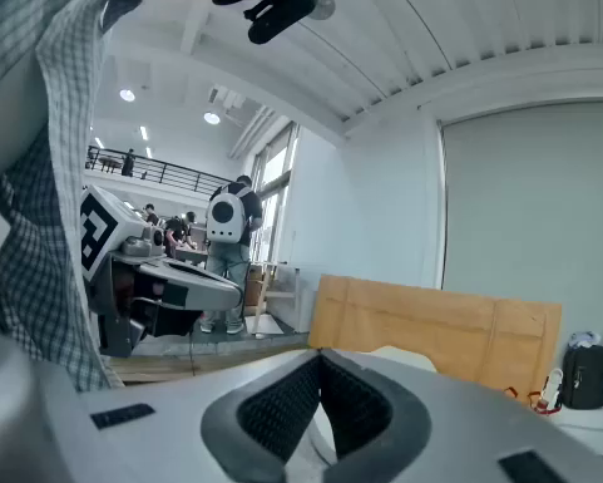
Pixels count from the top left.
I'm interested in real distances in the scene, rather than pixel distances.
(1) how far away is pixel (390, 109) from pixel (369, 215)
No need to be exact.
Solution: Measured point to point, pixel (369, 215) and pixel (390, 109) are 4 feet apart.
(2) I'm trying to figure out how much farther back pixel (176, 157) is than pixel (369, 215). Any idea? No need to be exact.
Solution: The distance from the camera to pixel (176, 157) exceeds that to pixel (369, 215) by 11 feet.
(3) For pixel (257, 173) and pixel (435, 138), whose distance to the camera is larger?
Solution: Seen from the camera, of pixel (257, 173) and pixel (435, 138) the further one is pixel (257, 173).
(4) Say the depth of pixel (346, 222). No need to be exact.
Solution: Measured from the camera, pixel (346, 222) is 6 feet away.
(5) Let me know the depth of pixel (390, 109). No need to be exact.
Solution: The camera is separated from pixel (390, 109) by 5 feet.
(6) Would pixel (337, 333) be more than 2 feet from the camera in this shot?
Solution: Yes
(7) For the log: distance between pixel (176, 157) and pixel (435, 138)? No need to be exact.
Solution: The vector from pixel (176, 157) to pixel (435, 138) has a length of 22 feet.
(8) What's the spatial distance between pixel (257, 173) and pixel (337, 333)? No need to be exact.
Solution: distance from pixel (257, 173) to pixel (337, 333) is roughly 18 feet
